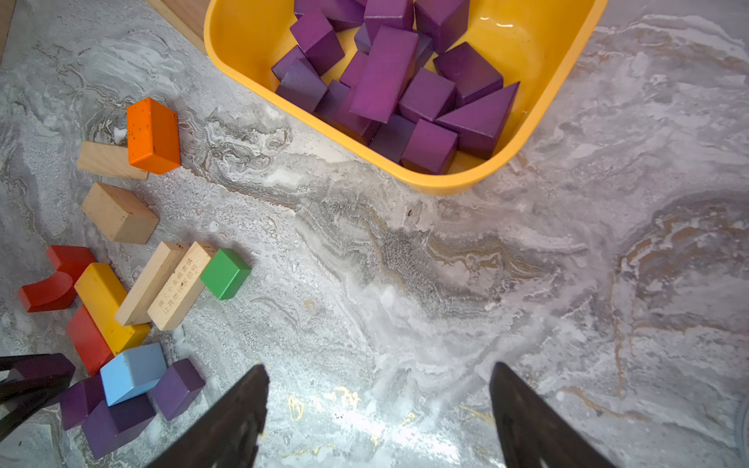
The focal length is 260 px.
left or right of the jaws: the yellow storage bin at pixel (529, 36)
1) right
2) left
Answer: 1)
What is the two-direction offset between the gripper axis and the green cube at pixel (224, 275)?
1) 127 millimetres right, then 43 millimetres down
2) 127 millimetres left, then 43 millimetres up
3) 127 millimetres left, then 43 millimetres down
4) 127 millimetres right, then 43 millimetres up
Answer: 3)
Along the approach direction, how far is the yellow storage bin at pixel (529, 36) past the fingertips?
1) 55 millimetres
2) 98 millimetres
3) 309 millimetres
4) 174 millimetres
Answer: 4)
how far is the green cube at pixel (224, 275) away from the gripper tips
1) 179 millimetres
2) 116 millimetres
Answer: 1)
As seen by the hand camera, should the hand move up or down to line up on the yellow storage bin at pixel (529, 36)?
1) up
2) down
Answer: 1)
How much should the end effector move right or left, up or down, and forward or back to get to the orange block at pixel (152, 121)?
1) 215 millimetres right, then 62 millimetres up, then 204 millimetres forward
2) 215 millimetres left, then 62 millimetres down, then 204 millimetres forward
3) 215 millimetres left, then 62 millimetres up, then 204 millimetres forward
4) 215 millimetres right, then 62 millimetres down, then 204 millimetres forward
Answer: 3)
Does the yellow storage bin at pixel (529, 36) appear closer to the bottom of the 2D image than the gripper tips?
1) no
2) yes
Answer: 1)
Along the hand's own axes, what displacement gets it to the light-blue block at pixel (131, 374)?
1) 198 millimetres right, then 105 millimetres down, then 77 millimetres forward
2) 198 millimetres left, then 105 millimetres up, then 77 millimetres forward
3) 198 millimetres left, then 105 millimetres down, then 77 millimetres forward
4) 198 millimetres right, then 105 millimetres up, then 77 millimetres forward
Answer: 3)
